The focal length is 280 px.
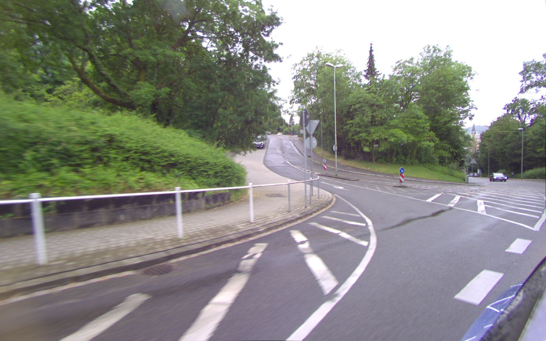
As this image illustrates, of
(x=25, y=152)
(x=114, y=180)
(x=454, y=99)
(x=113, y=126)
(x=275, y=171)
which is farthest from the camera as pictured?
(x=454, y=99)

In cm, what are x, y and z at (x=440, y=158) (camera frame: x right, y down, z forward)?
(2292, -112, 3784)

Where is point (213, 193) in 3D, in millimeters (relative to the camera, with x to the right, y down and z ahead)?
(-1830, 841, 9291)

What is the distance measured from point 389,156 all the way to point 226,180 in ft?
103

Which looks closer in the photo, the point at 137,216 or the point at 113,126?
the point at 137,216

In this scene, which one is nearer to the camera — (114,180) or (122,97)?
(114,180)

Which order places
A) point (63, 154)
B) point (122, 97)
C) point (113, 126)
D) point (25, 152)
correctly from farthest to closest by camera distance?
point (122, 97)
point (113, 126)
point (63, 154)
point (25, 152)

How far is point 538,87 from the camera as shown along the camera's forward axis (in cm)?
4670

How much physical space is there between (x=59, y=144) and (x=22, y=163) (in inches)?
27.9

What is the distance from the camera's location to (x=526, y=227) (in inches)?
282

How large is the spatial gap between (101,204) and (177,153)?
277cm

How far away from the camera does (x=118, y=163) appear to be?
7074 millimetres

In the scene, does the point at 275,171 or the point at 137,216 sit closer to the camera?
the point at 137,216

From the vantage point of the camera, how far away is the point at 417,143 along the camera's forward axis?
36.2 m

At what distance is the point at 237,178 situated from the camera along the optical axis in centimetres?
1178

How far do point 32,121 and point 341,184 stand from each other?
692 inches

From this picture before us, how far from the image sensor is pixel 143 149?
7.77 m

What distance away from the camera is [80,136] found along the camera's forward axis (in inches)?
253

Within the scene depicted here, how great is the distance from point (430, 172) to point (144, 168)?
34.5m

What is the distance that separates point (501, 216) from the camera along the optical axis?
8.98m

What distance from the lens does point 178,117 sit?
1658 cm

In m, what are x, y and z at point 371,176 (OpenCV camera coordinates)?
(10.33, 0.94, 28.54)

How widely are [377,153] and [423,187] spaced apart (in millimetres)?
16292
